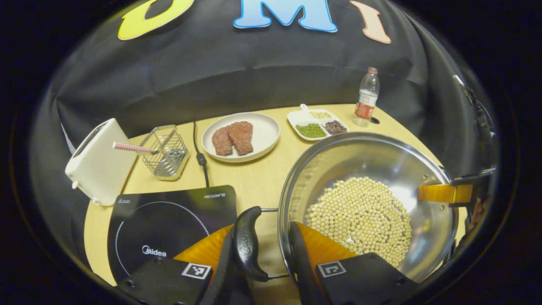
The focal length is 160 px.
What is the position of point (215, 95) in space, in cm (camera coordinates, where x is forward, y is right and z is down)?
(46.7, -18.4, -22.0)

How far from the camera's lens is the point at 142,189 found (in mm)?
284

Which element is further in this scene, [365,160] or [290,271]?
[365,160]

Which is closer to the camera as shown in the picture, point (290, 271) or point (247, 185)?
point (290, 271)

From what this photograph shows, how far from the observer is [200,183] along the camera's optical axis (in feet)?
1.016

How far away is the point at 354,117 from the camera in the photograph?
1.560 feet

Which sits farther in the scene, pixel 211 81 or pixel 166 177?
pixel 211 81

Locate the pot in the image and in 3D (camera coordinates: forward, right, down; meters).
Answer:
(364, 171), at (0.235, 0.164, 0.036)

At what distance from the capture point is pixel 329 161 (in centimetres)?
21.3

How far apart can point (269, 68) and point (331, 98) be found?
288 millimetres

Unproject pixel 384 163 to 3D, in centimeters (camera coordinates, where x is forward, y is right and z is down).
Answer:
(22.2, 20.0, 2.0)

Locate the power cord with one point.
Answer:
(200, 157)

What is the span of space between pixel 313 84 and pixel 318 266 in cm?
59.0

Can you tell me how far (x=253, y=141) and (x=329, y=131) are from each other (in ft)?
0.703

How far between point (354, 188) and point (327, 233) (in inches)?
3.82

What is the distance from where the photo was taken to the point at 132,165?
0.347m

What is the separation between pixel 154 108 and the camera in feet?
1.394

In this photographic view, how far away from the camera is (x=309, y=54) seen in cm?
42.6

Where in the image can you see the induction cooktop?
(164, 223)

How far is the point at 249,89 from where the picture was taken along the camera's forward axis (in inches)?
18.99
